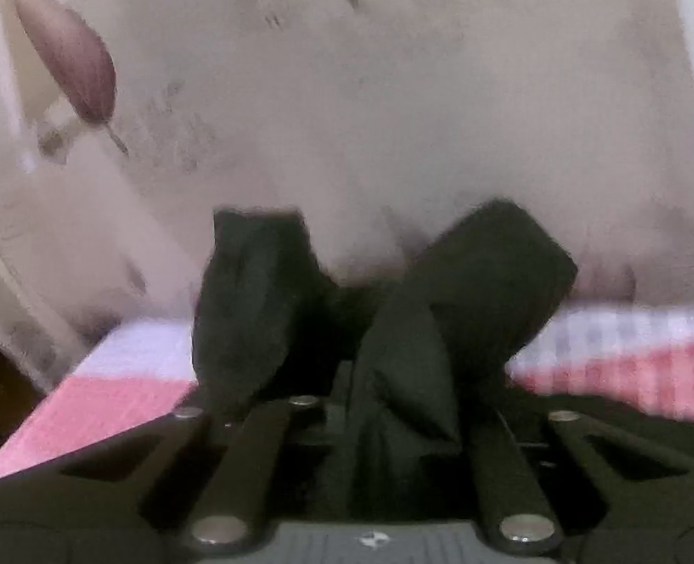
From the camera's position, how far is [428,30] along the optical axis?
26.3 centimetres

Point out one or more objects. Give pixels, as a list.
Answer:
- black garment (416, 344)

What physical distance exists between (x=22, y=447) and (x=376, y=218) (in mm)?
637

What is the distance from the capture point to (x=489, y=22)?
9.84 inches

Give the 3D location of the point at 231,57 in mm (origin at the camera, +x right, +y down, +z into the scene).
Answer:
(-88, -167, 358)

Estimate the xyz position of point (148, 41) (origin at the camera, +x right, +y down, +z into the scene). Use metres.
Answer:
(-0.161, -0.189, 0.362)

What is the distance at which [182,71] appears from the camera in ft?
1.236

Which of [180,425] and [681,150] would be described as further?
[681,150]

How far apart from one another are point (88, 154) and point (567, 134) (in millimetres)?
549

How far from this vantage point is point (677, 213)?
0.291 metres

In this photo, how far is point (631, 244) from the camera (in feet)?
1.053

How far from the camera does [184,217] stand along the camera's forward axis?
1.627ft

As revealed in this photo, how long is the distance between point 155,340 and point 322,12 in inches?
22.48

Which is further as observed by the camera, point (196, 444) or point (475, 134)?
point (475, 134)

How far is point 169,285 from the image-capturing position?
2.286ft

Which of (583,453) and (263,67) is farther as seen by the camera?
(263,67)

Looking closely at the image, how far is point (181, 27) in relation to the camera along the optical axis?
1.150ft

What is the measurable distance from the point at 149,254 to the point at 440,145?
479mm
